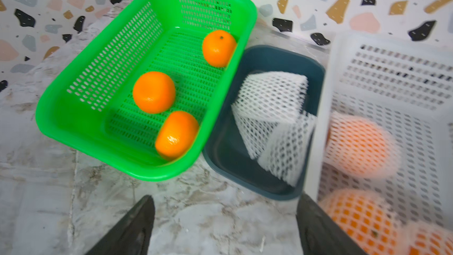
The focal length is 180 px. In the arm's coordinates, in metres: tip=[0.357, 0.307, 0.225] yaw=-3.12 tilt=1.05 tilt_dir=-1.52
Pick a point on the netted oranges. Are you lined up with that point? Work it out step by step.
Netted oranges: pixel (359, 147)
Spot straight below the gripper: (231, 220)
Error right in the image ~ 0.176 m
Error up in the image ~ 0.079 m
Image right, in the arm's axes = (cos(yaw), sin(yaw)) = (cos(-3.12), sin(-3.12)) = (-1.000, -0.022)
Image up, in the arm's axes = (-sin(yaw), cos(yaw)) = (0.022, -1.000)
Move = error right * image right + error up * image up = 0.176 * (-1.000, -0.022) + 0.079 * (0.022, -1.000) = (-0.174, -0.083) m
Goal = tip + move = (0.357, 0.307) + (-0.174, -0.083) = (0.183, 0.224) m
Distance to move = sqrt((-0.174)**2 + (-0.083)**2) = 0.193 m
Lined up (within 0.02 m)? 0.193 >= 0.02, so no
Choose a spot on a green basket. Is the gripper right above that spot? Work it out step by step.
Green basket: pixel (73, 132)
Spot straight below the gripper: (231, 220)
Error right in the image ~ -0.225 m
Error up in the image ~ 0.094 m
Image right, in the arm's axes = (cos(yaw), sin(yaw)) = (cos(-3.12), sin(-3.12)) = (-1.000, -0.022)
Image up, in the arm's axes = (-sin(yaw), cos(yaw)) = (0.022, -1.000)
Move = error right * image right + error up * image up = -0.225 * (-1.000, -0.022) + 0.094 * (0.022, -1.000) = (0.227, -0.089) m
Goal = tip + move = (0.357, 0.307) + (0.227, -0.089) = (0.584, 0.218) m
Distance to move = sqrt(0.227**2 + (-0.089)**2) = 0.244 m
Lined up (within 0.02 m)? 0.244 >= 0.02, so no
